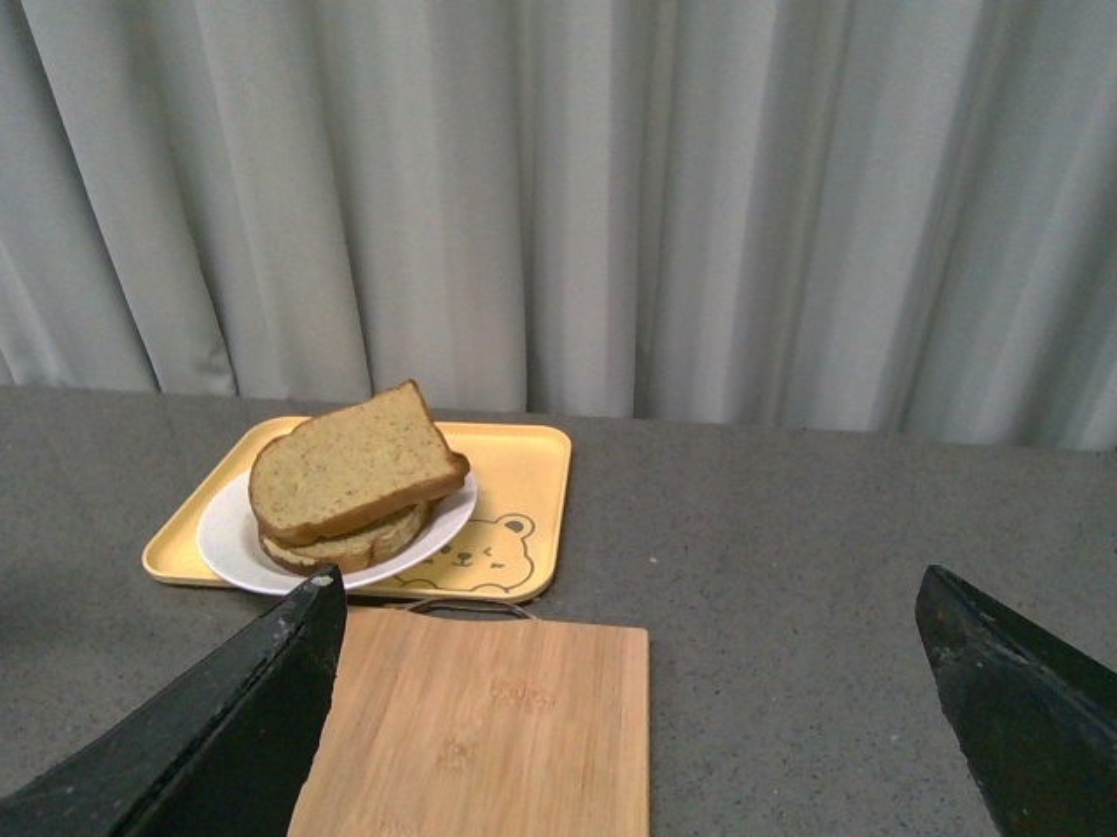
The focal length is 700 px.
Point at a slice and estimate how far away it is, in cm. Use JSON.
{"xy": [358, 462], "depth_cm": 49.2}
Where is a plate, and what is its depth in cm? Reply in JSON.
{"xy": [231, 550], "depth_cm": 49.5}
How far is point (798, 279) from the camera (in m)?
0.667
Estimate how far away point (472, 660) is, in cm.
42.7
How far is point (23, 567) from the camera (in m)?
0.528
